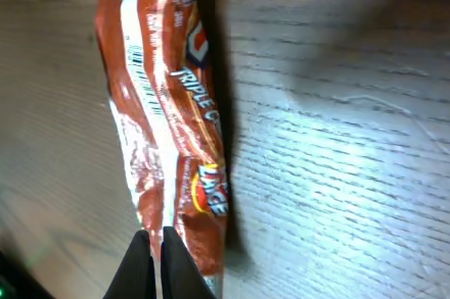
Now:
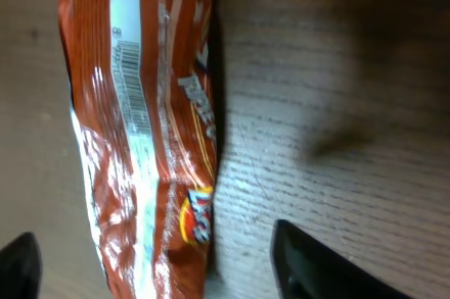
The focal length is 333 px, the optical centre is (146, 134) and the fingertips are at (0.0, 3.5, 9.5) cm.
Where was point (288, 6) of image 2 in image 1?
[269, 5]
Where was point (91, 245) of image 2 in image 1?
[133, 208]
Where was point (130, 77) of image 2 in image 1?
[139, 72]
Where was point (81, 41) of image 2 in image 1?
[110, 45]
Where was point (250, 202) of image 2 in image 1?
[260, 181]
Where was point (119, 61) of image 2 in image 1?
[131, 60]
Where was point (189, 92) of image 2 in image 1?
[185, 83]
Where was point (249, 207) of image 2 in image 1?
[260, 185]
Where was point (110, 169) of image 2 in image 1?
[142, 146]
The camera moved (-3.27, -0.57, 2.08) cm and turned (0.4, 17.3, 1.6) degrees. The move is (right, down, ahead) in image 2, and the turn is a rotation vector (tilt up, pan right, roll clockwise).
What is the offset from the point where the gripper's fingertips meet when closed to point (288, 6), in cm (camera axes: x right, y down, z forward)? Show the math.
Match in image 1: (269, 5)
Lens distortion: small
Corrected for the turn = (269, 5) rotated by (-0.4, -17.3, -1.6) degrees = (160, 13)
Disparity in x = 160 − 288 = -128 px
Pixels from centre = 160 − 146 = 14 px
Depth = (focal length × move right − pixels from centre × move ahead) ÷ disparity = (333 × (-3.27) − 14 × 2.08) ÷ (-128) = (-1088.91 − 29.12) ÷ (-128) = -1118.03 ÷ (-128) = 8.7 cm
Right of the camera = (x − centre x) × depth ÷ focal length = (288 − 146) × 8.7 ÷ 333 = 3.7 cm
Down from the camera = (y − centre y) × depth ÷ focal length = (6 − 134) × 8.7 ÷ 333 = -3.3 cm
From the fingertips = (right, down, depth) − fingertips = (3.7, -3.3, 8.7) − (0.0, 3.5, 9.5) = (3.7, -6.8, -0.8) cm
Between the fingers? no
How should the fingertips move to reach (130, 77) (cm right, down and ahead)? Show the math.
Match in image 1: (139, 72)
Lens distortion: small
Corrected for the turn = (139, 72) rotated by (-0.4, -17.3, -1.6) degrees = (33, 73)
Disparity in x = 33 − 130 = -97 px
Pixels from centre = 33 − 146 = -113 px
Depth = (focal length × move right − pixels from centre × move ahead) ÷ disparity = (333 × (-3.27) − (-113) × 2.08) ÷ (-97) = (-1088.91 − (-235.04)) ÷ (-97) = -853.87 ÷ (-97) = 8.8 cm
Right of the camera = (x − centre x) × depth ÷ focal length = (130 − 146) × 8.8 ÷ 333 = -0.4 cm
Down from the camera = (y − centre y) × depth ÷ focal length = (77 − 134) × 8.8 ÷ 333 = -1.5 cm
From the fingertips = (right, down, depth) − fingertips = (-0.4, -1.5, 8.8) − (0.0, 3.5, 9.5) = (-0.4, -5.0, -0.7) cm
Between the fingers? no
